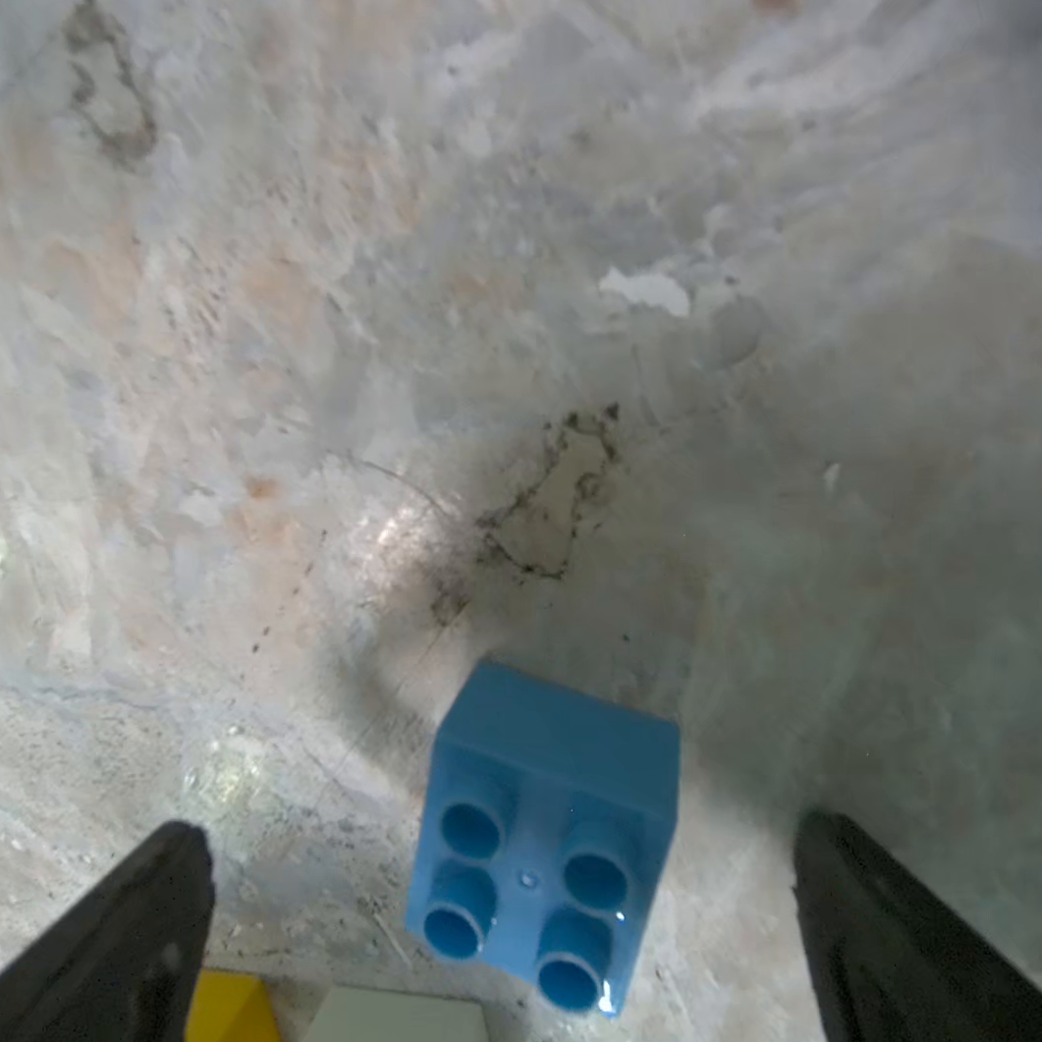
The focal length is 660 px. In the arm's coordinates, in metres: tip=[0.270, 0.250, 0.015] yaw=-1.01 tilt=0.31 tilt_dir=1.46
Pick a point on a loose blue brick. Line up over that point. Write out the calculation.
Loose blue brick: pixel (561, 740)
Where the gripper would land: (493, 854)
Offset right in the picture ≈ 0.009 m
Offset up in the picture ≈ 0.018 m
Picture right, in the arm's axes = (cos(yaw), sin(yaw)) = (cos(-1.01), sin(-1.01)) = (0.532, -0.847)
Picture up, in the arm's axes = (-sin(yaw), cos(yaw)) = (0.847, 0.532)
Move = offset right × picture right + offset up × picture up = 0.009 × (0.532, -0.847) + 0.018 × (0.847, 0.532) = (0.020, 0.002) m
Goal = tip + move = (0.270, 0.250) + (0.020, 0.002) = (0.290, 0.252) m
Distance to move = √(0.020² + 0.002²) = 0.02010 m
Lined up already (within 0.02 m)? 0.02010 ≥ 0.02, so no
